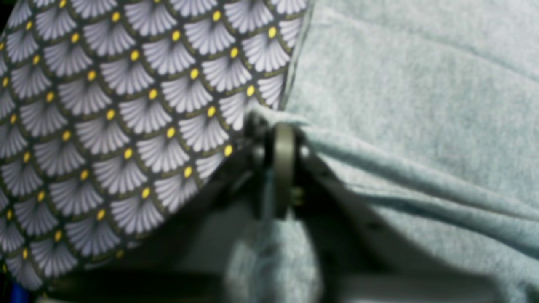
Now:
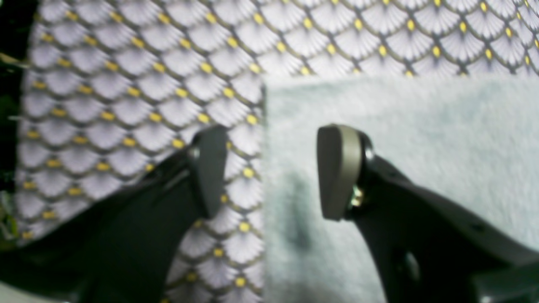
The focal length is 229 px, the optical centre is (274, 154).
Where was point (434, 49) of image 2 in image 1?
out of view
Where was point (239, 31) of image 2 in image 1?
out of view
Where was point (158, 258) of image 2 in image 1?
on the gripper
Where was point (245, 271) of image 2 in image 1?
[281, 24]
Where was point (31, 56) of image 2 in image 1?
out of view
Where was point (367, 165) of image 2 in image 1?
on the gripper
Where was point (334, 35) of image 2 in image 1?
out of view
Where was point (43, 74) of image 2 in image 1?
out of view
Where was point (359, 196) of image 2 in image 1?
on the gripper
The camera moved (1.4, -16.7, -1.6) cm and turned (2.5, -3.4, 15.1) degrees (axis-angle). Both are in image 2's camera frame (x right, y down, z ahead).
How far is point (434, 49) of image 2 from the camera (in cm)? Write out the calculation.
In image 1: out of view, so can't triangulate
Depth by eye ≈ 17.1 cm
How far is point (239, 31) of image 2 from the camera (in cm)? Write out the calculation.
In image 1: out of view, so can't triangulate
Depth by eye ≈ 17.9 cm
